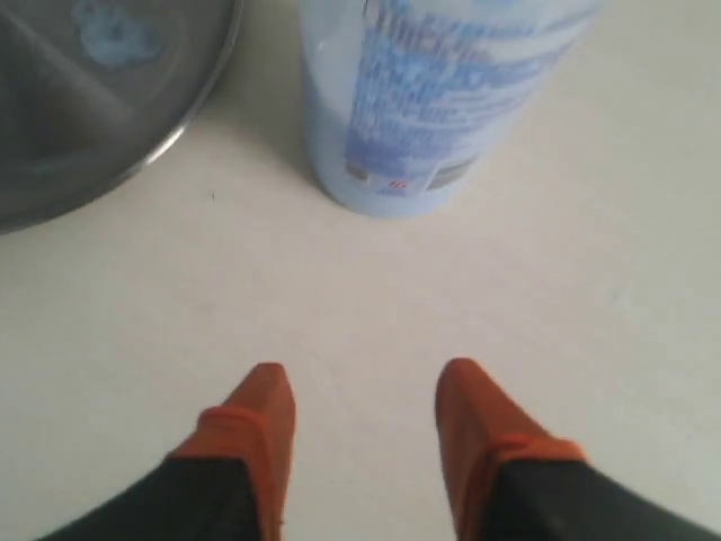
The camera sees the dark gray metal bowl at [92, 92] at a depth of 27.4 cm.
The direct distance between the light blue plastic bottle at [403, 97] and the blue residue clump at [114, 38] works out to 19.1 cm.
